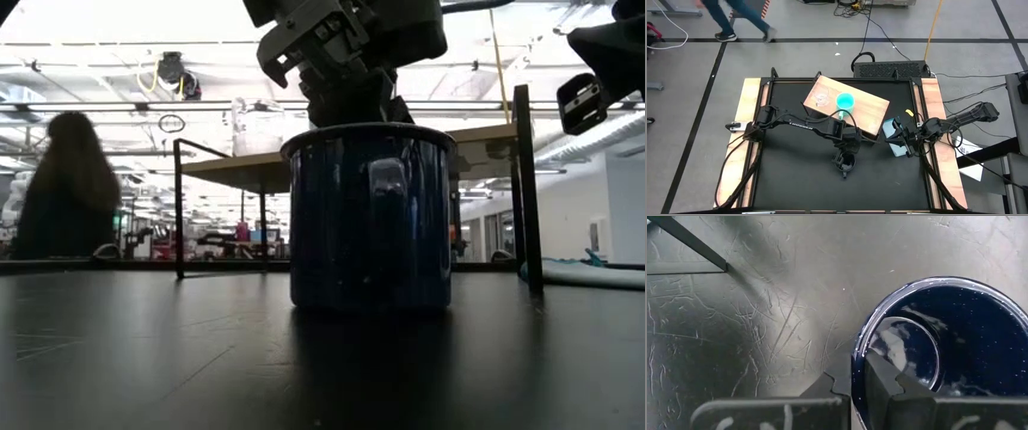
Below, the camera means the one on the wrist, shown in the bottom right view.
depth reading for the mug at (956, 334):
13 centimeters
true distance pixel (915, 370) to the hollow at (977, 347):
4 centimeters
viewer distance to pixel (824, 358):
17 centimeters
depth of the hollow at (977, 347):
12 centimeters
